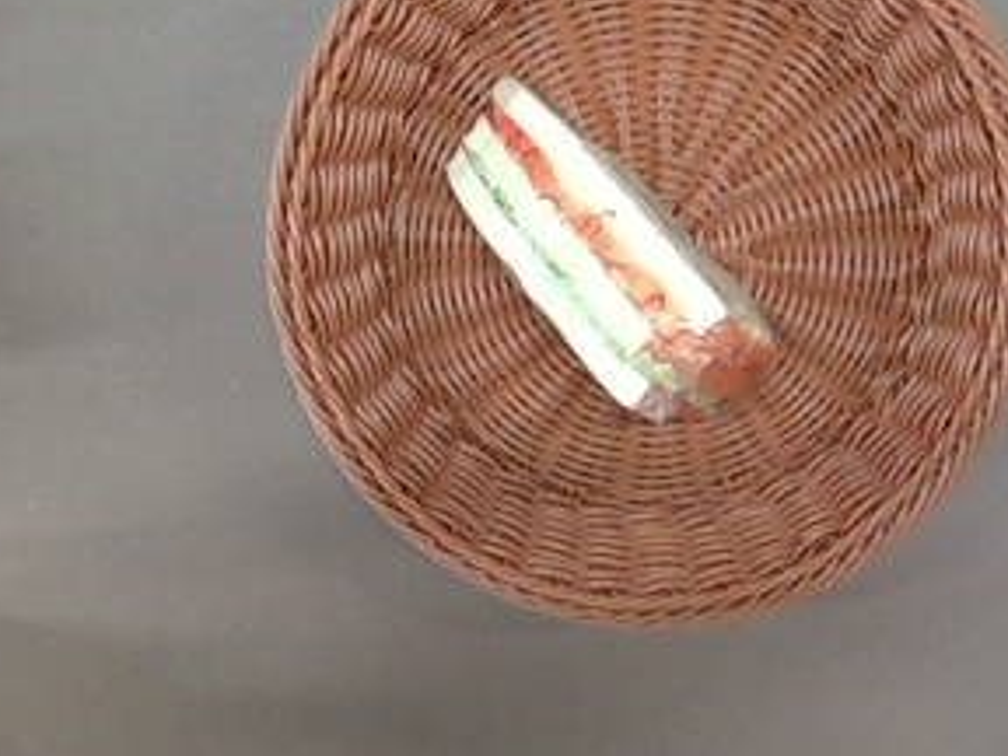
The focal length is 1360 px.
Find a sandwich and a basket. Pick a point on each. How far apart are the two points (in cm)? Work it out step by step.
Sandwich: at (610, 264), depth ≈ 46.6 cm
Basket: at (397, 453), depth ≈ 55.1 cm
Offset in the image plane ≈ 10.5 cm
Depth offset = 55.1 - 46.6 = 8.5 cm
Distance = sqrt(offset in the image plane^2 + depth offset^2) = sqrt(10.5^2 + 8.5^2) = 13.5 cm
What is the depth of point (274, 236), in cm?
51.2
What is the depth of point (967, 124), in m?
0.51
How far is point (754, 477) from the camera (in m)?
0.58
